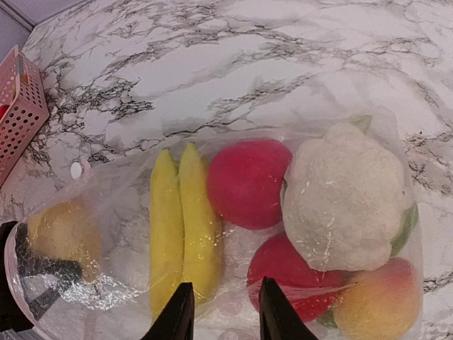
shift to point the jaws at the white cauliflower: Right by 7.6 cm, then up by 0.5 cm
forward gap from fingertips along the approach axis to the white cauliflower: 5.6 cm
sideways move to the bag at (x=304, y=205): Right by 5.3 cm
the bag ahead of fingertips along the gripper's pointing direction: 6.6 cm
